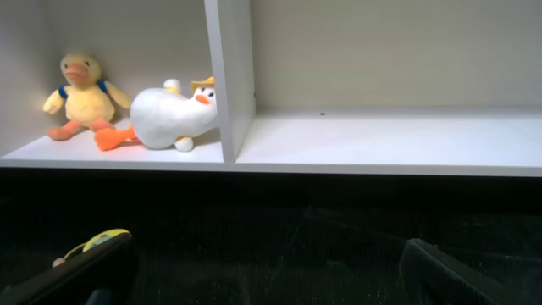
How far away does the white plush goose located at (174, 117) sit from the point where this was shot? (in cm) Leave out the unit. 32.7
Is the yellow plush duck located at (80, 95) at a distance of less than 50 cm from the tips of the gripper fingers? (yes/no) Yes
L/R offset to the white plush goose located at (174, 117) from the tips? (in cm) 11.7 to the left
